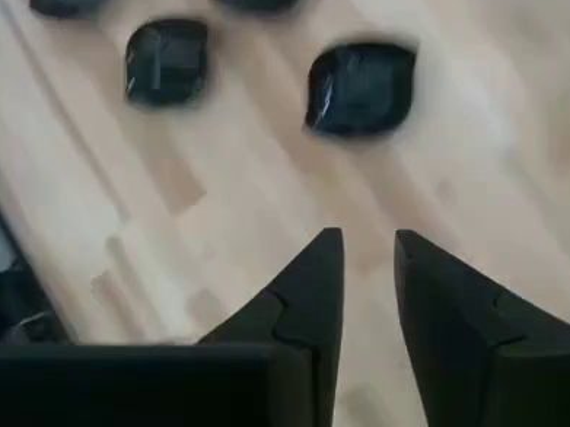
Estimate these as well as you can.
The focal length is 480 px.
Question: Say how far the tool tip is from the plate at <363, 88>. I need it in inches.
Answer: 11.5

